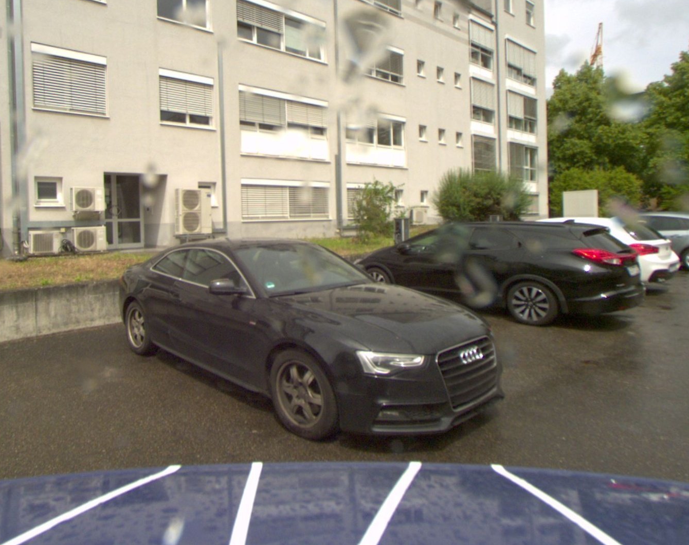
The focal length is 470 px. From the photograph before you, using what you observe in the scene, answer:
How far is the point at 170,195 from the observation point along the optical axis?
12.8 metres

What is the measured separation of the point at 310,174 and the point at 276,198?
184 centimetres

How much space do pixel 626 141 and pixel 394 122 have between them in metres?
25.3

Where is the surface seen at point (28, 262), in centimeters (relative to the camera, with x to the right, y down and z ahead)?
(-716, -18, 947)

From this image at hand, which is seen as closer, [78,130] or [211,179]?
[78,130]

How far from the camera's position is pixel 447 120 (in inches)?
943

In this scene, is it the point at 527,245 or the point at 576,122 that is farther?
the point at 576,122

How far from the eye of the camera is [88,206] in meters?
10.6

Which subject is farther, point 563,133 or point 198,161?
point 563,133

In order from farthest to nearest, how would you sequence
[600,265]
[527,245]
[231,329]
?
[527,245]
[600,265]
[231,329]

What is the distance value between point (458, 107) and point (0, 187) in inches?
843

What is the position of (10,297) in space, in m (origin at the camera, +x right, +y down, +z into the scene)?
(-4.71, 0.38, 5.89)

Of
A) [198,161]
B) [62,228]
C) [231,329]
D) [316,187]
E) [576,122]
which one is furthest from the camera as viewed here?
[576,122]

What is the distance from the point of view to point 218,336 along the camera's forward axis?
3.92m

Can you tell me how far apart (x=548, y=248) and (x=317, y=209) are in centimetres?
1127

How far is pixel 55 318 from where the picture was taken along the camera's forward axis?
19.3ft

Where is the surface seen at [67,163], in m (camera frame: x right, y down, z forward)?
(-6.96, -2.70, 10.49)

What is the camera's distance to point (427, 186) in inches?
904

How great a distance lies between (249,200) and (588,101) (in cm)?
3525

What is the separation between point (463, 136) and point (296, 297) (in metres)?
22.2

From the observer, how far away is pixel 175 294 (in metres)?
4.62

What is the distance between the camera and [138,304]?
493cm

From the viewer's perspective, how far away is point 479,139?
28.9 metres
